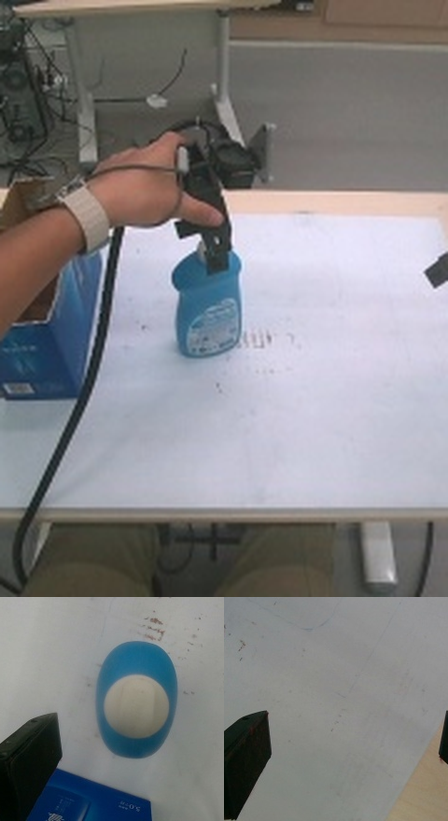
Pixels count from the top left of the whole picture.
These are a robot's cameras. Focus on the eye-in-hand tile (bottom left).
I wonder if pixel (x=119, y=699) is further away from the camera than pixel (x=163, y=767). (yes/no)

no

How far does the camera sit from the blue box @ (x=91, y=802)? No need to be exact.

281mm

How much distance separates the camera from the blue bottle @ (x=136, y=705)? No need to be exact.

97mm

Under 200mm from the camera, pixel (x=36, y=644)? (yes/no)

no

